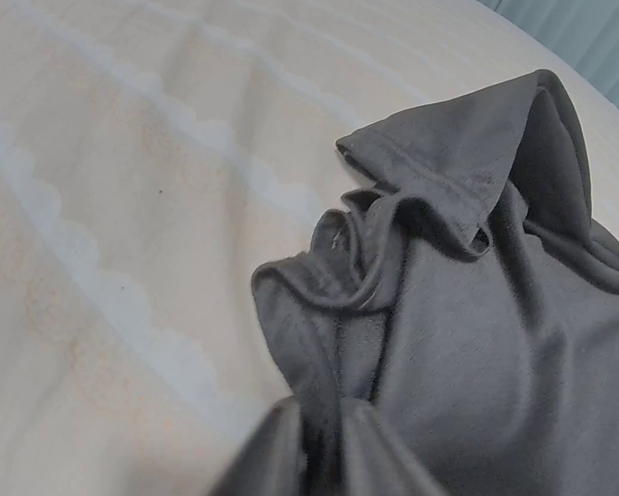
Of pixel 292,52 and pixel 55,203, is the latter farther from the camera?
no
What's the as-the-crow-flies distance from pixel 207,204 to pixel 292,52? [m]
0.144
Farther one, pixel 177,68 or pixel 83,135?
pixel 177,68
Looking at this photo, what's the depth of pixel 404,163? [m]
0.118
